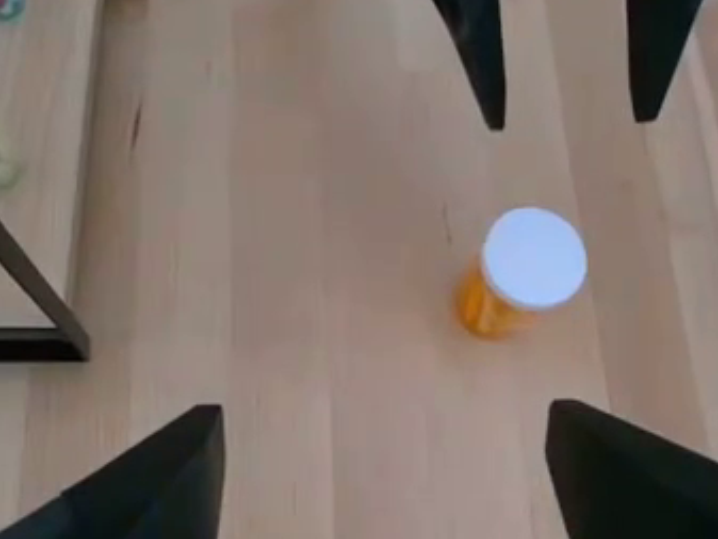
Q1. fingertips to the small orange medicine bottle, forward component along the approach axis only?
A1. 0.184 metres

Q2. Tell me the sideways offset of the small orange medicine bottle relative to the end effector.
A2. 0.071 metres to the right

